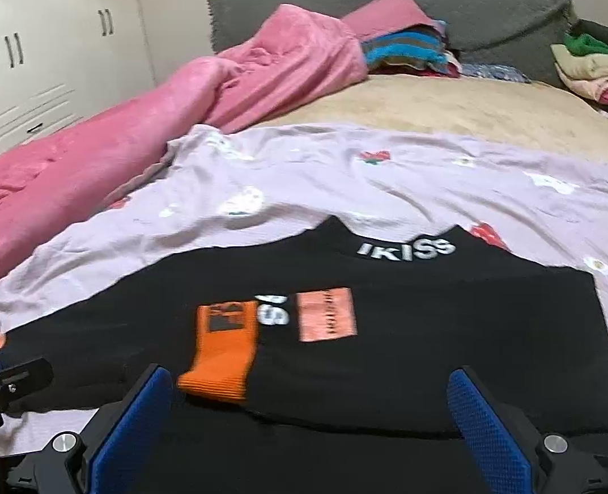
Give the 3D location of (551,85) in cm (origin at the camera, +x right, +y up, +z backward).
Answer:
(127.3, 87.5, -132.6)

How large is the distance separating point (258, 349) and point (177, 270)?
13.2 cm

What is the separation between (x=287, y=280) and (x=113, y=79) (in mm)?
2570

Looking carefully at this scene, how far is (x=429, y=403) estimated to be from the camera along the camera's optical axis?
18.7cm

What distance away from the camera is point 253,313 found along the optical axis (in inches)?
10.54

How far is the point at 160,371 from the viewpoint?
0.336 feet

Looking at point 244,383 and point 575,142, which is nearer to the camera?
point 244,383

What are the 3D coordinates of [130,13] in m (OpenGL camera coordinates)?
(-1.338, 1.841, -1.998)

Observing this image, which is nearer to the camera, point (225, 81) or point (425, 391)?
point (425, 391)

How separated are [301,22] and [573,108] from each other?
1.091m

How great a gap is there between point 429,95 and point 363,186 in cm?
78.9

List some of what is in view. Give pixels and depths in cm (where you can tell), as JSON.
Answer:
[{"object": "sweater", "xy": [426, 333], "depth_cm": 23.5}, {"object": "grey headboard", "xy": [426, 9]}]

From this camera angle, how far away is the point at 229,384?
214mm

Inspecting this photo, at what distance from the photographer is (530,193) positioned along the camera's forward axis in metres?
0.408

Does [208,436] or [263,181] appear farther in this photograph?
[263,181]

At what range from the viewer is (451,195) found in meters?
0.416

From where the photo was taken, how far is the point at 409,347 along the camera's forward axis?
0.226 metres

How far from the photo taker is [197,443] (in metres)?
0.188
